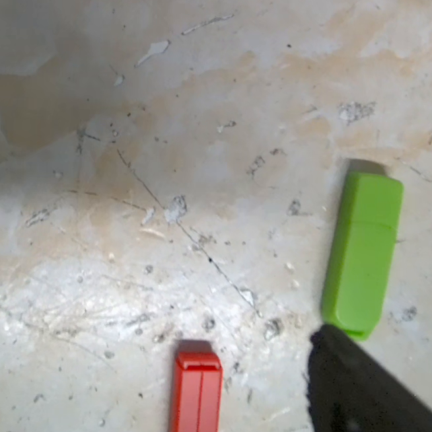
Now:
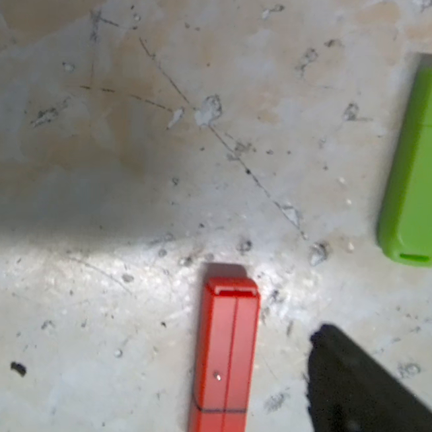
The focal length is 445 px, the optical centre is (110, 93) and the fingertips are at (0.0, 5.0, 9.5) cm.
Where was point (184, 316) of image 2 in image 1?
[158, 387]
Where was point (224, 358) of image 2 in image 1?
[193, 425]
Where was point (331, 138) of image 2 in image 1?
[279, 230]
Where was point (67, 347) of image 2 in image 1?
[56, 418]
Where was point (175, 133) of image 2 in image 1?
[148, 228]
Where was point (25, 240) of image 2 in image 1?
[20, 323]
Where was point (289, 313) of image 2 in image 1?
[249, 382]
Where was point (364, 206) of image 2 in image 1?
[308, 287]
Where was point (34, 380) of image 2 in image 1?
out of view
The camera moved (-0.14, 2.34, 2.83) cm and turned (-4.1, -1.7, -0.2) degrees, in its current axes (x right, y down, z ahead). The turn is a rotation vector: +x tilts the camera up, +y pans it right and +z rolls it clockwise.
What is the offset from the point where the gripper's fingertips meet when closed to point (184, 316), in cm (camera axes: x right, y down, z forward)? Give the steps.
Same point in image 1: (158, 387)
Lens distortion: small, but non-square pixels can throw off triangulation
Depth by eye ≈ 14.5 cm
Right of the camera ≈ 2.4 cm
Down from the camera ≈ 6.8 cm
Offset = (right, down, depth) - fingertips = (2.4, 6.8, 14.5) - (0.0, 5.0, 9.5) = (2.4, 1.8, 5.0) cm
Would the fingertips close on that exact spot? no
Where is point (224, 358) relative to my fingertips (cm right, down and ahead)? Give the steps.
Same point in image 1: (193, 425)
Lens distortion: small
With the camera's turn undone = (193, 425) rotated by (4.1, 1.7, 0.2) degrees = (201, 380)
Shift in x = 201 - 224 = -23 px
Pixels from centre = 201 - 110 = 91 px
Depth = (focal length × move right - pixels from centre × move ahead) / shift = (445 × (-0.14) - 91 × 2.83) / (-23) = (-62.3 - 257.53) / (-23) = -319.83 / (-23) = 13.9 cm
Right of the camera ≈ 3.6 cm
Down from the camera ≈ 7.8 cm
Offset = (right, down, depth) - fingertips = (3.6, 7.8, 13.9) - (0.0, 5.0, 9.5) = (3.6, 2.8, 4.4) cm
Would the fingertips close on that exact spot? no
